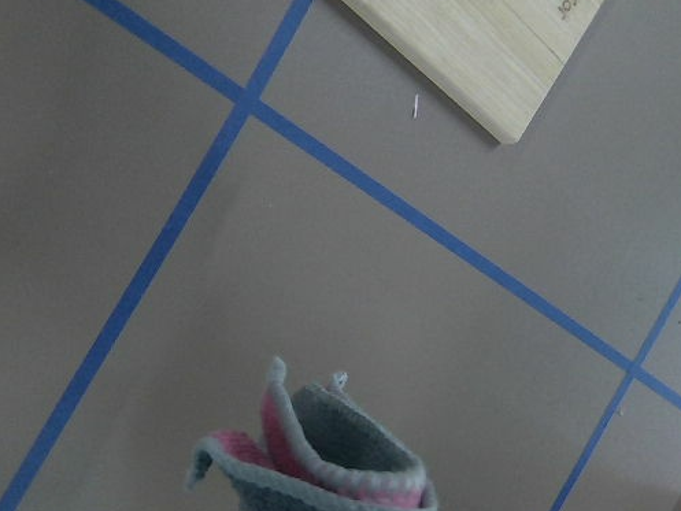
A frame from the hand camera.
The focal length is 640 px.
Pick the nearer of the point at (469, 70) and the point at (673, 263).
The point at (469, 70)
Looking at this photo, what's the depth of the point at (262, 143)? Use mm. No need to be exact.
About 380 millimeters
am i right that the point at (609, 399) is further from camera than the point at (465, 41)
(Y/N)
Y
What depth does the camera see the point at (11, 165) at? Use mm. No need to be exact.
About 328 millimeters
What's the distance from my viewpoint to the point at (3, 321)? Use mm. No need to be exact.
About 337 millimeters
